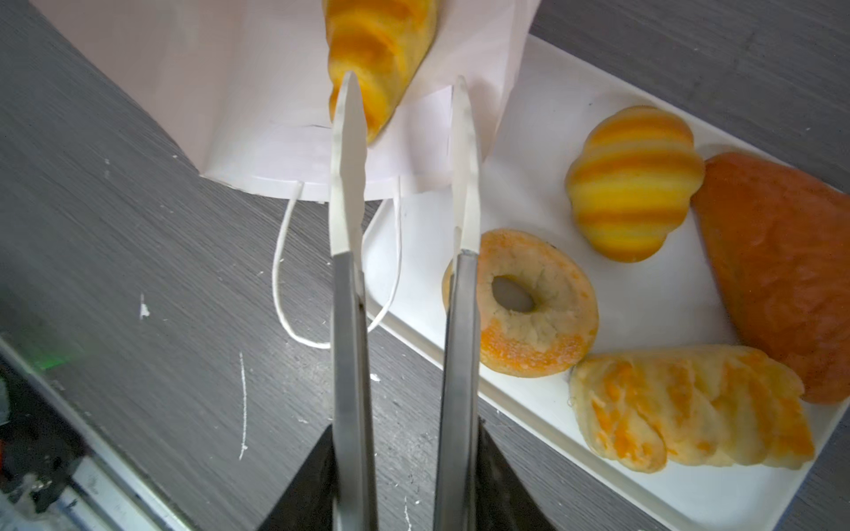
Please identify which of the white tray at (551, 105) and the yellow croissant at (376, 41) is closest to the gripper fingertips.
yellow croissant
what's the forward distance to the glazed pastry at (689, 409) from the fingertips along the gripper's pointing direction
Give it in mm. Number only.
45
Is the glazed pastry at (689, 409) to the gripper's left or to its right?
right
